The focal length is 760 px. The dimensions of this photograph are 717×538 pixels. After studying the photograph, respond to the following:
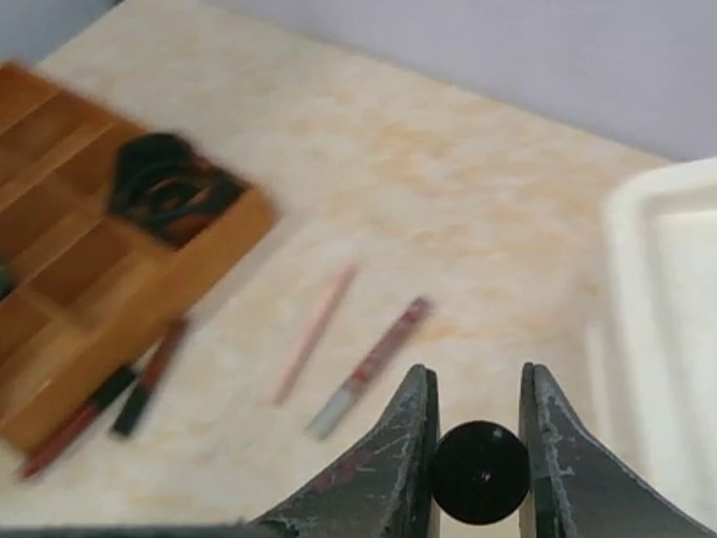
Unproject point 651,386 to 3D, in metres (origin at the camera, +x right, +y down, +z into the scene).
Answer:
(0.103, 0.042, 0.253)

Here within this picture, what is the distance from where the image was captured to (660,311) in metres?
0.276

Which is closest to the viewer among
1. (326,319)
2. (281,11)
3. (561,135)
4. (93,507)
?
(93,507)

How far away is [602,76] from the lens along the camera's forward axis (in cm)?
62.7

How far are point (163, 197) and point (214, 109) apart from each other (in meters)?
0.176

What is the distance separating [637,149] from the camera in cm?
64.7

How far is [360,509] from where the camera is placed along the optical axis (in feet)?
0.262

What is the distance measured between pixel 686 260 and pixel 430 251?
0.345 m

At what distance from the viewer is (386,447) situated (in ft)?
0.327

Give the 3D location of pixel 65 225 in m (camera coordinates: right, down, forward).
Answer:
(-0.250, -0.038, 0.723)

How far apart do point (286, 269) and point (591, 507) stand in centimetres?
58.0

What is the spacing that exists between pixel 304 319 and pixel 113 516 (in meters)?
0.188

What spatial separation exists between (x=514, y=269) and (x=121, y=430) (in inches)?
12.31

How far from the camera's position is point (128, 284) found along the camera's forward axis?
67.0 cm

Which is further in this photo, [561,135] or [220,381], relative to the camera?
[561,135]

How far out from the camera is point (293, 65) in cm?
81.2

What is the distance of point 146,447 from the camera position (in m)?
0.577

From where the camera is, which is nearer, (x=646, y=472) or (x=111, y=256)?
(x=646, y=472)

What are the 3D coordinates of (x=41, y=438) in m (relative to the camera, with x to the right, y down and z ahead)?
(-0.219, 0.120, 0.586)

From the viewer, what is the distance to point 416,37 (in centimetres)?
73.9

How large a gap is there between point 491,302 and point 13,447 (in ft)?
1.148

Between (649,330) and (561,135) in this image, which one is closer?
(649,330)

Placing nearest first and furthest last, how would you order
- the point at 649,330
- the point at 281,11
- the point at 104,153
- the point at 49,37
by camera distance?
the point at 649,330 < the point at 104,153 < the point at 281,11 < the point at 49,37
